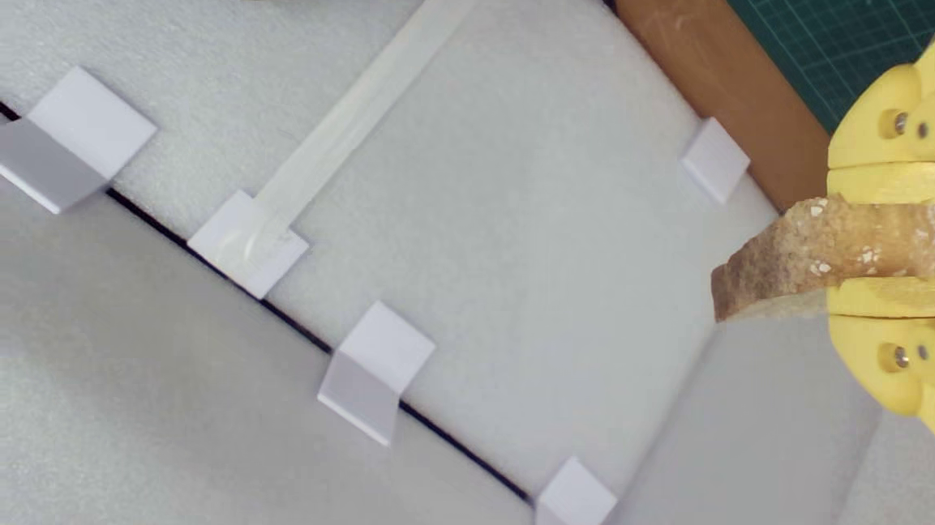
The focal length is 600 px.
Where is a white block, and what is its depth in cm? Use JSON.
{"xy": [715, 161], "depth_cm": 71.1}
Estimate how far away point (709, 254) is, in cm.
71.4
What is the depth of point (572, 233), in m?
0.637
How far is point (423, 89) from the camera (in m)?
0.566
